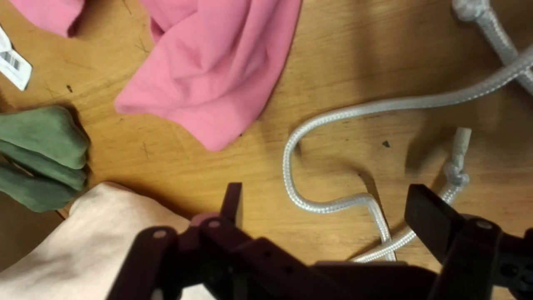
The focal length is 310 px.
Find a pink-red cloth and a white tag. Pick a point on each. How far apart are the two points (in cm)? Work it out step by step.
Pink-red cloth: pixel (216, 71), depth ≈ 15.8 cm
White tag: pixel (16, 70), depth ≈ 24.8 cm
Offset in the image plane ≈ 17.8 cm
Depth offset = 24.8 - 15.8 = 9.0 cm
Total distance = √(offset in the image plane² + depth offset²) = √(17.8² + 9.0²) = 19.9 cm
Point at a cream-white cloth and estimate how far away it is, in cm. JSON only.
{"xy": [112, 229], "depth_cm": 25.2}
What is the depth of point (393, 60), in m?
0.151
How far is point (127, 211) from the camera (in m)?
0.253
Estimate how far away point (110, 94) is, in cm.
23.0
